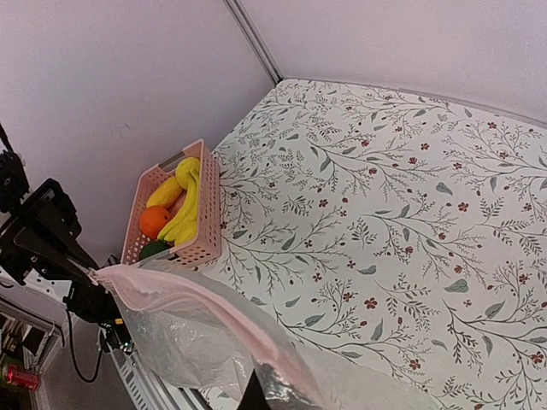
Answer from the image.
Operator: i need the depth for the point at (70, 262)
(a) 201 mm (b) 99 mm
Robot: (a) 201 mm
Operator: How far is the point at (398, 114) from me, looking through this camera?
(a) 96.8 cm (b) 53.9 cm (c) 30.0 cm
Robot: (b) 53.9 cm
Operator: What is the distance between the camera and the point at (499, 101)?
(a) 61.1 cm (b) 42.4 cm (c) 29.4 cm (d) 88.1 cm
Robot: (b) 42.4 cm
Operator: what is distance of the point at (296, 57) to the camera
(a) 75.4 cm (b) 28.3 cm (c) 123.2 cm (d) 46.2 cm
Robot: (a) 75.4 cm
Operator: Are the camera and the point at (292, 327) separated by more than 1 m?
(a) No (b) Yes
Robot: (a) No
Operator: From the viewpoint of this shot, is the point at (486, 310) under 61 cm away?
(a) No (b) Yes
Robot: (b) Yes
